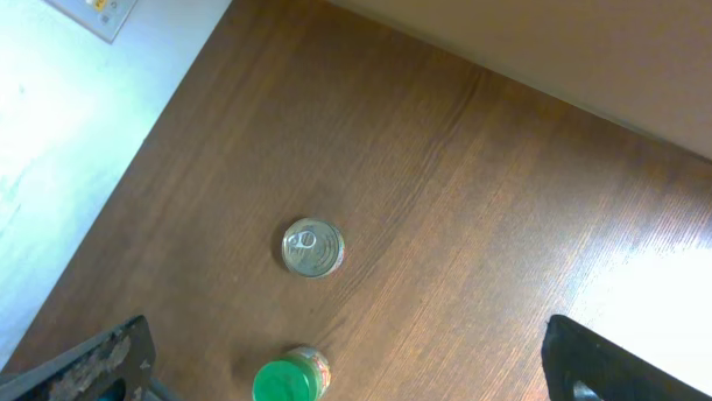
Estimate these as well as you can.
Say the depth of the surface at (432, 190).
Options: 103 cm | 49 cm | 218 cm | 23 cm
49 cm

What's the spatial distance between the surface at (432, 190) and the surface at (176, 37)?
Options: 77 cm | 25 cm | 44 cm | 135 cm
44 cm

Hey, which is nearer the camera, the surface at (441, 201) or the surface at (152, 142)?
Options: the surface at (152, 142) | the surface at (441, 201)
the surface at (441, 201)

